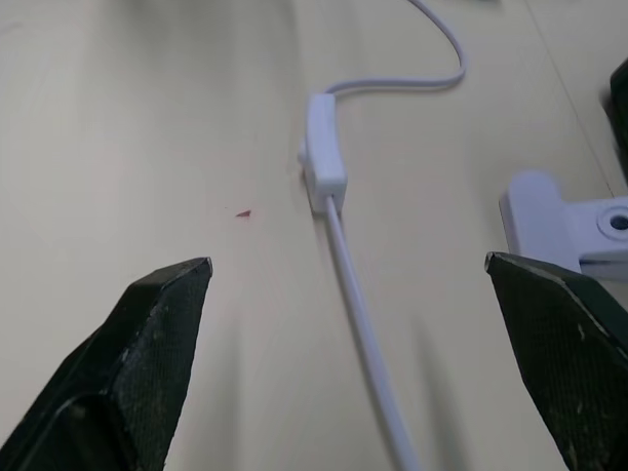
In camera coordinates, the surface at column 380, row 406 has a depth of 16.3 centimeters.
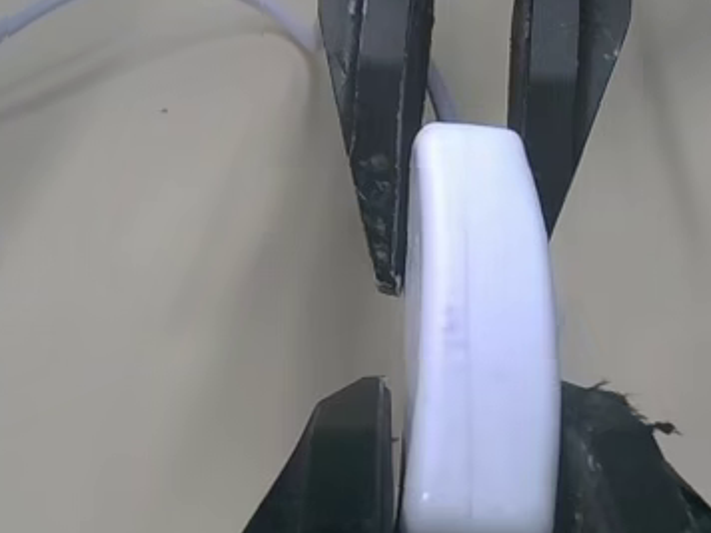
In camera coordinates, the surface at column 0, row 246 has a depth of 24.8 centimeters.
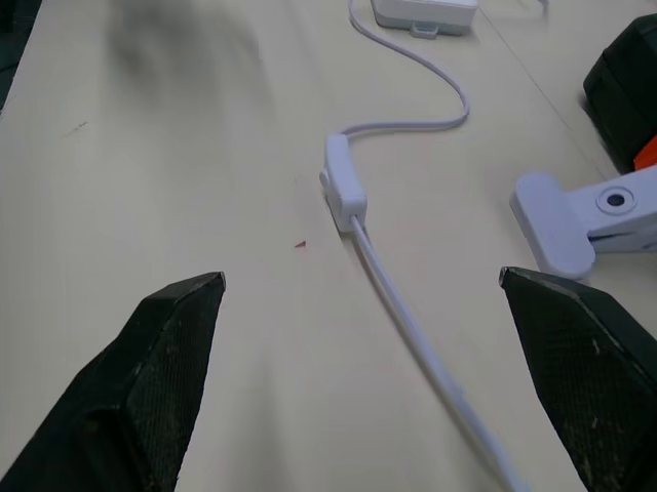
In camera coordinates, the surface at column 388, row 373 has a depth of 18.5 centimeters.
